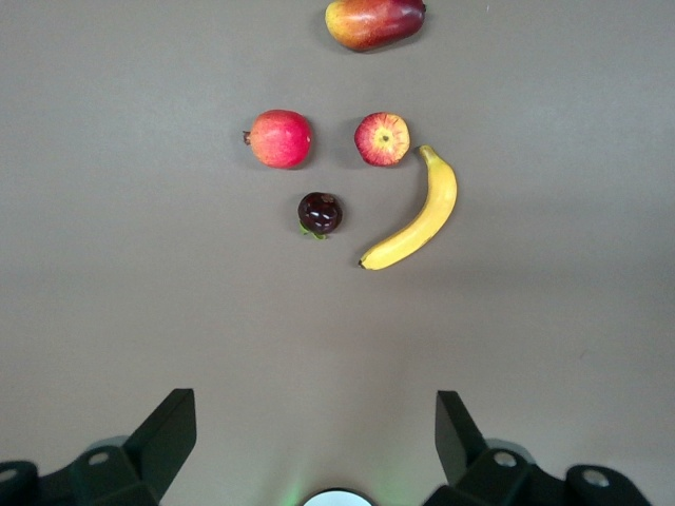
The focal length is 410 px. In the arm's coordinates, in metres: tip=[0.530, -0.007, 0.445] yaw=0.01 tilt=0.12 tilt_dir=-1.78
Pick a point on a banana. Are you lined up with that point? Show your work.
Banana: at (421, 216)
Spot straight below the gripper: (341, 238)
Error right in the image ~ 0.112 m
Error up in the image ~ 0.034 m
Image right, in the arm's axes = (cos(yaw), sin(yaw)) = (cos(0.01), sin(0.01)) = (1.000, 0.010)
Image up, in the arm's axes = (-sin(yaw), cos(yaw)) = (-0.010, 1.000)
Move = error right * image right + error up * image up = 0.112 * (1.000, 0.010) + 0.034 * (-0.010, 1.000) = (0.112, 0.035) m
Goal = tip + move = (0.530, -0.007) + (0.112, 0.035) = (0.642, 0.028) m
Length of the move = sqrt(0.112**2 + 0.035**2) = 0.117 m
Lined up (within 0.02 m)? 0.117 >= 0.02, so no
